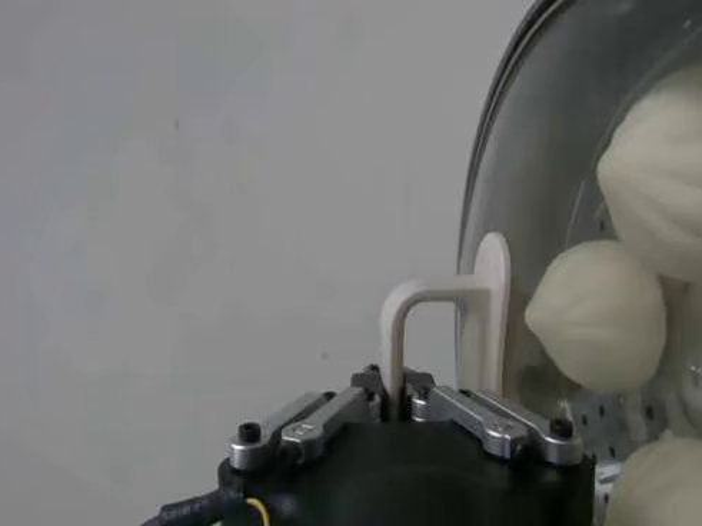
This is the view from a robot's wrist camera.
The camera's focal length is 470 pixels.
What is the true 3D distance from pixel x=435, y=335 to pixel x=87, y=46?

Around 42.0 centimeters

Taking the steamed baozi at x=596, y=315 as the reference, how far behind it is pixel x=435, y=335 in depth?

Around 22.6 centimeters

What's the camera's distance to pixel x=501, y=52?

Around 43.1 centimeters

Give me the range from the camera to pixel x=160, y=182.

Around 44.7 centimeters

How far from the camera would you say pixel x=87, y=46 is?

Around 43.1 centimeters

